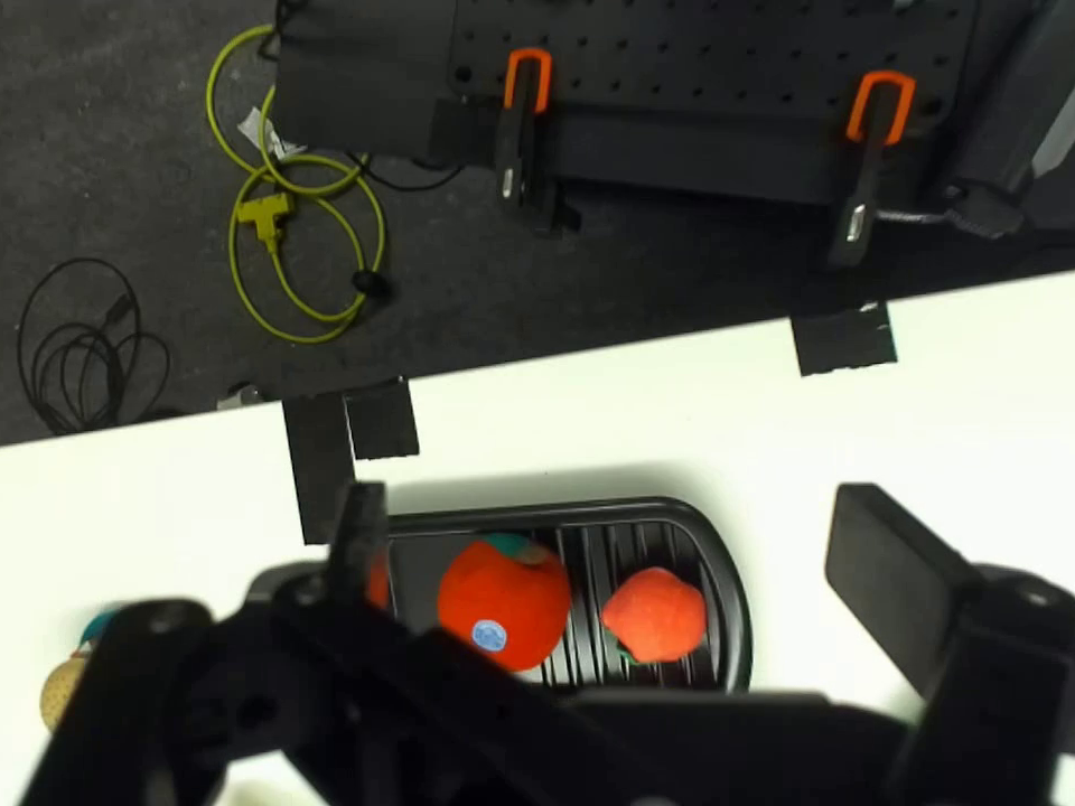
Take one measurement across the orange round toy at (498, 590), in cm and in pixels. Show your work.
Physical span ≈ 7.6 cm
Endpoints: (453, 560), (561, 632)
Span in the image = √((561 − 453)² + (632 − 560)²) = 130 px
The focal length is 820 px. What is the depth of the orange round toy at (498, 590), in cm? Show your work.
Depth = focal length × physical span / span in the image = 820 × 7.6 / 130 = 47.9 cm
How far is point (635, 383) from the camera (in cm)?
50.3
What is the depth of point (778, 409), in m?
0.477
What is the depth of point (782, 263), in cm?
123.9
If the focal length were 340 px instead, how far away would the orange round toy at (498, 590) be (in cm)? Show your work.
Depth = focal length × physical span / span in the image = 340 × 7.6 / 130 = 19.9 cm
